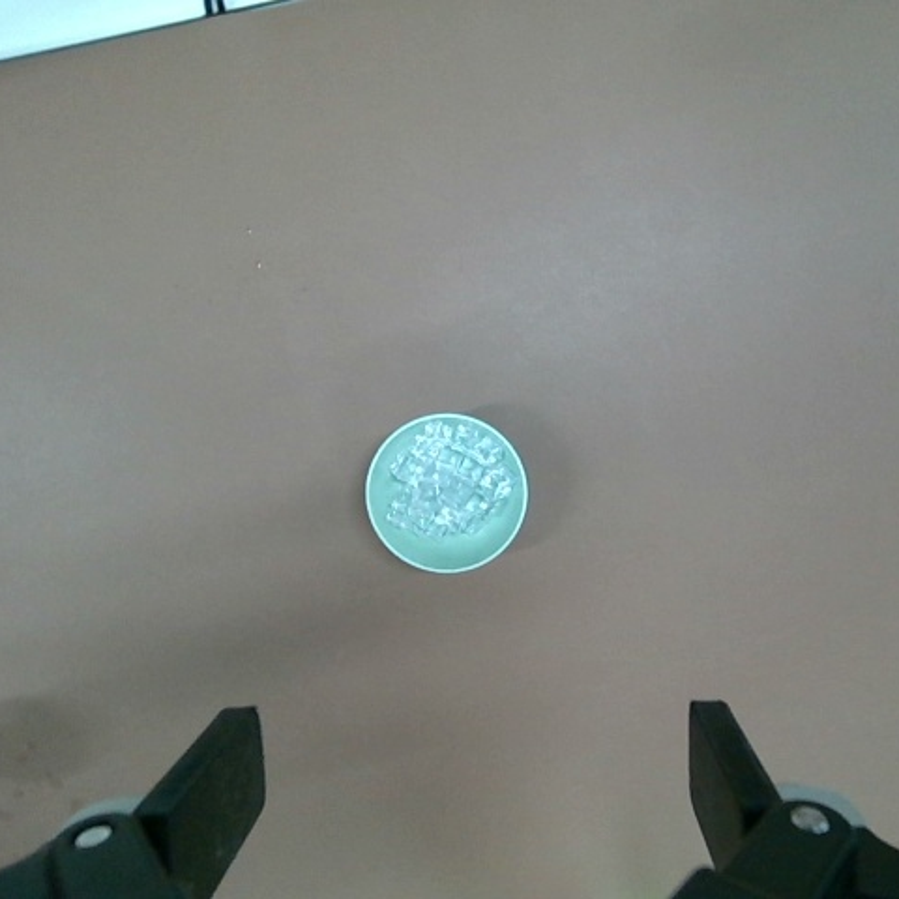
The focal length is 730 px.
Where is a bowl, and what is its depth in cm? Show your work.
Location: (446, 493)
Edge pixels: (366, 494), (529, 494)
Span in pixels = 529 − 366 = 163 px
Actual span ≈ 13.8 cm
Distance = focal length × actual span ÷ span in pixels = 730 × 13.8 ÷ 163 = 61.8 cm
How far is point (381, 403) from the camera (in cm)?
64.7
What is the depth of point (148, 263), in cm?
62.6
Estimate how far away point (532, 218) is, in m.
0.64
